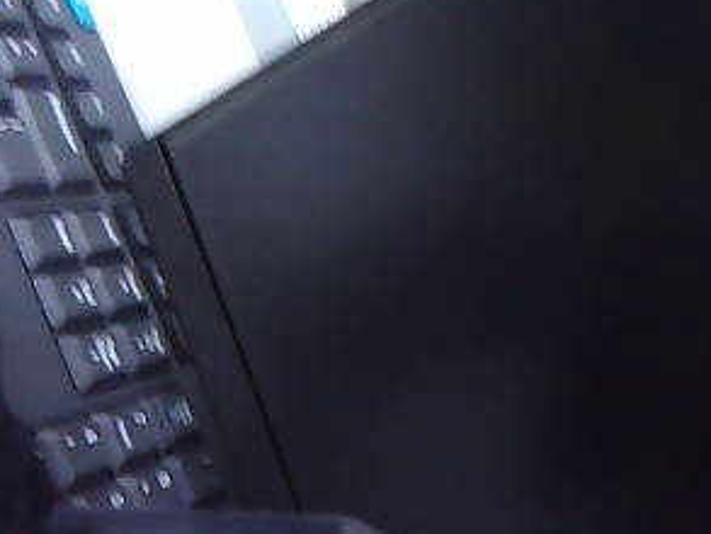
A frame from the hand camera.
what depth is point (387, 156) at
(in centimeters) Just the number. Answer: 25.7
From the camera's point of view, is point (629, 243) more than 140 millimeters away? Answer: yep
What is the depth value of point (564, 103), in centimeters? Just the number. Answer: 23.2
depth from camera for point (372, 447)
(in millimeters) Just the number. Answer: 266
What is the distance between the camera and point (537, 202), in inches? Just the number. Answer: 9.3
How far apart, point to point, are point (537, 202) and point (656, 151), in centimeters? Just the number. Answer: 2.9
